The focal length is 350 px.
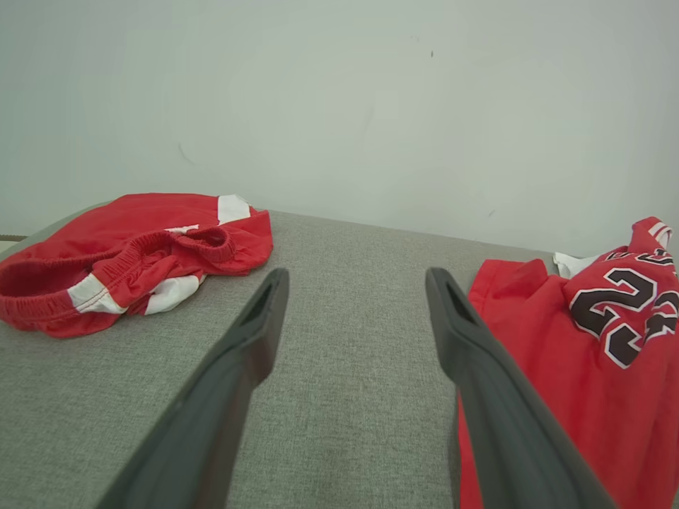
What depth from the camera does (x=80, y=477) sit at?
166mm

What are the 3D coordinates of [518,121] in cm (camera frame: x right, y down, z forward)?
(29.8, -22.2, 55.4)

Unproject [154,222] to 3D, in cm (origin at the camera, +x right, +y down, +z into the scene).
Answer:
(-17.5, -3.1, 33.0)

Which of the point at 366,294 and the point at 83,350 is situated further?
the point at 366,294

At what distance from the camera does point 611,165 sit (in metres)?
0.58

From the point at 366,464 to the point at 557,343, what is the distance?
0.567 ft

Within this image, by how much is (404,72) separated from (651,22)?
39.5 centimetres

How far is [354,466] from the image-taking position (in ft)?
0.61

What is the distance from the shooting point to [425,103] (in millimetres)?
547

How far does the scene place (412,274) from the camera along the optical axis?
1.137 feet

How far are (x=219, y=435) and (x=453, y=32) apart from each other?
0.61 metres

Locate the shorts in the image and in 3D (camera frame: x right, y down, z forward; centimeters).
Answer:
(112,234), at (-19.8, -1.8, 30.2)

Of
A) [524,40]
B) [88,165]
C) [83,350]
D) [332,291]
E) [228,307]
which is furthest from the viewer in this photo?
[88,165]

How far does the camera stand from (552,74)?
521 mm

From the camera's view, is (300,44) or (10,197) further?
(10,197)

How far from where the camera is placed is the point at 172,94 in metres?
0.55

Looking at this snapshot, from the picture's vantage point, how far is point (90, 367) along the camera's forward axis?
0.704ft

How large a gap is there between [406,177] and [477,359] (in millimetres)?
558
